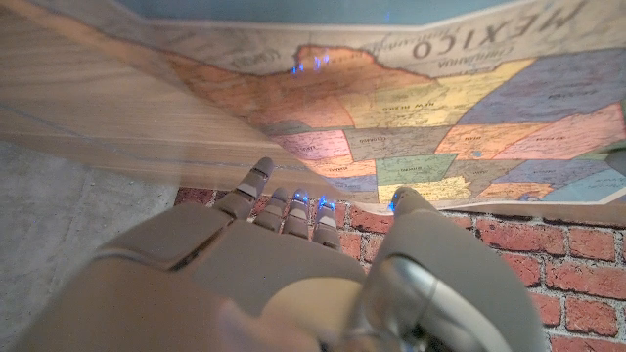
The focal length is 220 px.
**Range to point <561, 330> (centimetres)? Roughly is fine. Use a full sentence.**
From the lens, point <561, 330> is about 44 centimetres away.

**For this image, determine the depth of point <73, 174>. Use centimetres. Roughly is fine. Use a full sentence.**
Looking through the camera, point <73, 174> is about 46 centimetres away.

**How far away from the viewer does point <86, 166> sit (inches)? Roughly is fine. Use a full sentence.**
In this image, the depth of point <86, 166> is roughly 19 inches.

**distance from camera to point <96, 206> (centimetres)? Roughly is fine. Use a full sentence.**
Relative to the camera, point <96, 206> sits at a depth of 50 centimetres.

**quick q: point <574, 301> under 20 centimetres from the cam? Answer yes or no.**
no

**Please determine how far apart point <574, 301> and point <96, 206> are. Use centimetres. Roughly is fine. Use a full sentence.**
Measured in 3D, the distance from point <574, 301> to point <96, 206> is 105 centimetres.

